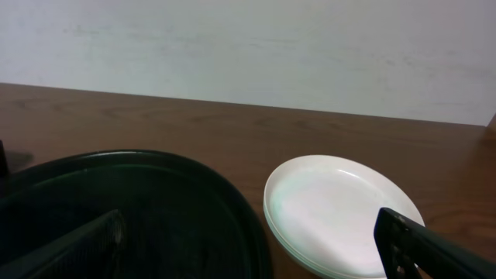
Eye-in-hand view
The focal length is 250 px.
> From the tips of the fingers, how far forward along the approach axis is the black tray @ 197,239?
About 13.3 cm, forward only.
> Does the TCP fall short of the bright plate @ 326,194 after 30 cm along its heading?
no
> how far left-right is the bright plate @ 326,194 relative to the hand
Roughly 11.0 cm right for the bright plate @ 326,194.
